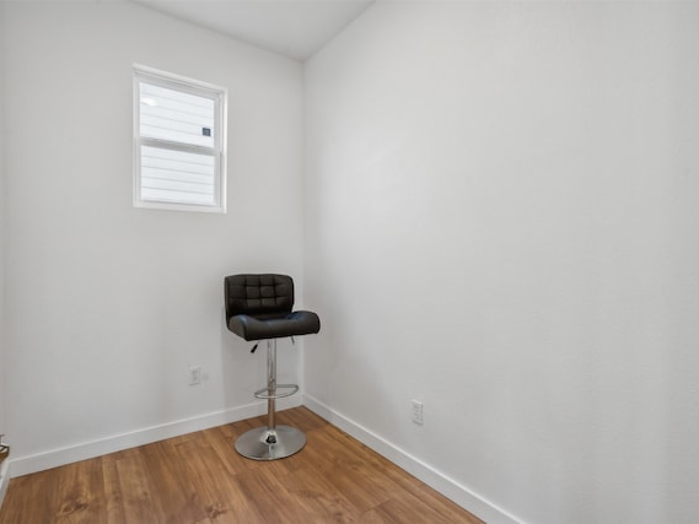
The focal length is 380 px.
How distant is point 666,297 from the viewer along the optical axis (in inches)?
47.0

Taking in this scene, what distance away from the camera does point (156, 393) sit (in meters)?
2.43

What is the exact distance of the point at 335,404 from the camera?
2710 millimetres

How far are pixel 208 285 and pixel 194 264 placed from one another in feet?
0.56

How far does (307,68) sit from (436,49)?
139 centimetres

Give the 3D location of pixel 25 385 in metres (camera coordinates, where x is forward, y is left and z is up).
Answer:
(2.04, 1.75, -0.67)

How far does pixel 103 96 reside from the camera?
2234 millimetres

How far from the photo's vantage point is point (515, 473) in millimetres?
1602

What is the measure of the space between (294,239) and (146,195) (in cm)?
107

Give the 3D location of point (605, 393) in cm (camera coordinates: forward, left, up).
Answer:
(133, -89, -46)

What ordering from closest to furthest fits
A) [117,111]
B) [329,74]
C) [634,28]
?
[634,28] < [117,111] < [329,74]

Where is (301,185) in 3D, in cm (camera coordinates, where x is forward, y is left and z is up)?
(305, 38, 61)

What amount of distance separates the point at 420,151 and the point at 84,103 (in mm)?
1942

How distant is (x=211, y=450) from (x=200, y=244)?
1308mm

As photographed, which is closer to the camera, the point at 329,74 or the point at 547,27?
the point at 547,27

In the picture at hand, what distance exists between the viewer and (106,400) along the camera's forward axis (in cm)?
226

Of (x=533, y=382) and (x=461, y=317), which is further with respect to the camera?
(x=461, y=317)

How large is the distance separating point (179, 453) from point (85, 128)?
1996 mm

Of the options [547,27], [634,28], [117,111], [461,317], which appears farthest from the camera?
[117,111]

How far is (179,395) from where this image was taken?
99.0 inches

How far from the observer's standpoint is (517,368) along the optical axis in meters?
1.60

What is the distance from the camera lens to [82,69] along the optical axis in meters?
2.17

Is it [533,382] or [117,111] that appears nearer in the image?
[533,382]
